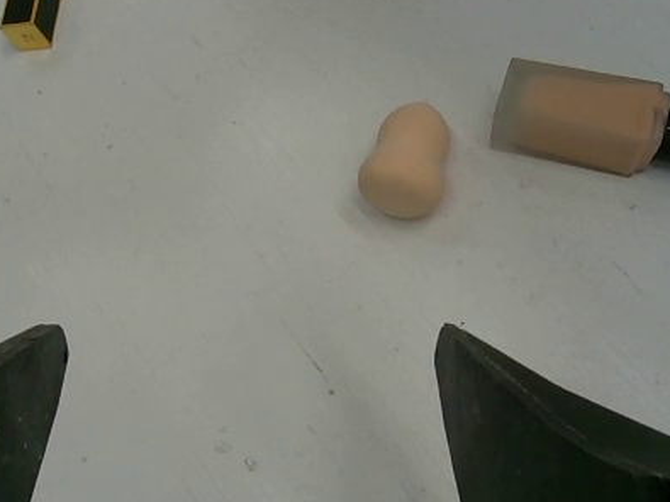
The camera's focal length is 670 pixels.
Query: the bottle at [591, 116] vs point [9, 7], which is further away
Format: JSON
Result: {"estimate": "point [9, 7]"}
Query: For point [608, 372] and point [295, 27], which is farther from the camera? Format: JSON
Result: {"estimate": "point [295, 27]"}
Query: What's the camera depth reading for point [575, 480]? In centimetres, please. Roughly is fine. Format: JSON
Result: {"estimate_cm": 9}
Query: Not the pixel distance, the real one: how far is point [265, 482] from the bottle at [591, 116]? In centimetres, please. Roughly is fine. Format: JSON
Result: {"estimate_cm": 21}
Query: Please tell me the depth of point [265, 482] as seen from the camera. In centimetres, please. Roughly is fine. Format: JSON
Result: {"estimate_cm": 29}
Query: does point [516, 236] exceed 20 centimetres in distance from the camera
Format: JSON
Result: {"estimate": true}
